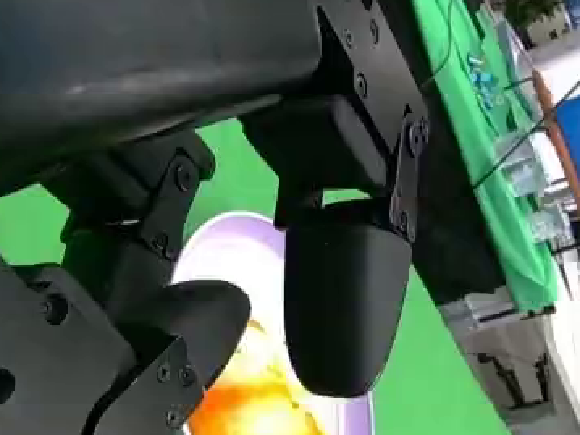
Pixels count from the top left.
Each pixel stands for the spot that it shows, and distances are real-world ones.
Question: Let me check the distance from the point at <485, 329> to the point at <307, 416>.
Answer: Roughly 845 millimetres.

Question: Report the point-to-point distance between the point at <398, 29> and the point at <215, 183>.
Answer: About 551 millimetres, straight-line.

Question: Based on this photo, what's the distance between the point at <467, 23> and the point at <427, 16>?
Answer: Close to 227 millimetres.

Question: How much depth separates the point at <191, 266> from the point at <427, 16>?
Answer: Roughly 531 millimetres.

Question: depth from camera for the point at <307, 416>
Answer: It's roughly 316 millimetres from the lens.

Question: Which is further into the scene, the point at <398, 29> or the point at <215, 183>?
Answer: The point at <398, 29> sits farther back.

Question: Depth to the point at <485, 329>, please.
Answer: About 1086 millimetres from the camera.

